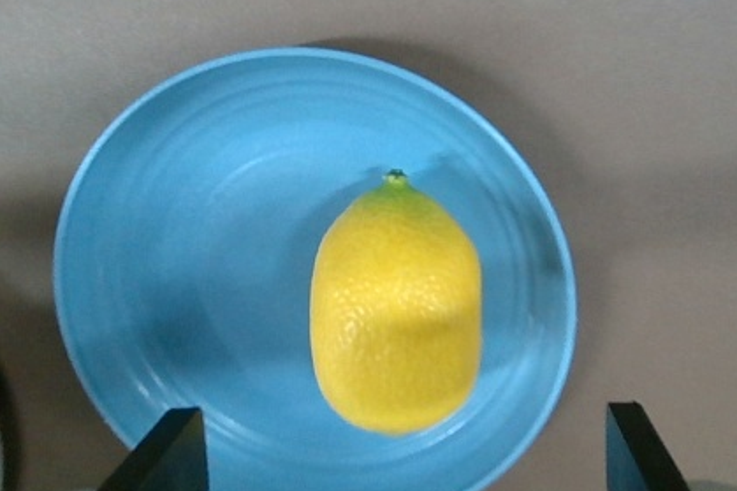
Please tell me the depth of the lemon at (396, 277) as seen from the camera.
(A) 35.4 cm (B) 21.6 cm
B
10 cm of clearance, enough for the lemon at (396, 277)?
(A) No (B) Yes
B
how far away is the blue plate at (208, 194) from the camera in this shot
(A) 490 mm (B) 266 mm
B
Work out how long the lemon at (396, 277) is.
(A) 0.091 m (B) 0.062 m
A
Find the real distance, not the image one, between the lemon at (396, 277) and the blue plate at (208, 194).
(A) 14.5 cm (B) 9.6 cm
B
